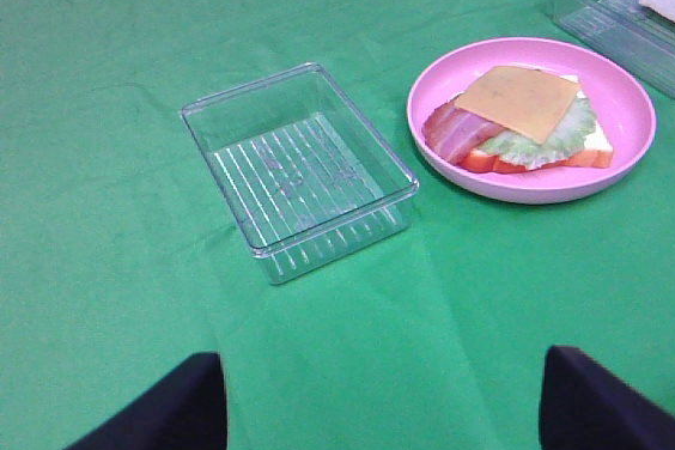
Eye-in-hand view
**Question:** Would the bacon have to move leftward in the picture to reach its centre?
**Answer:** yes

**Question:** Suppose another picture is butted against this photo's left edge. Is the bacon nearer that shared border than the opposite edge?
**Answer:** no

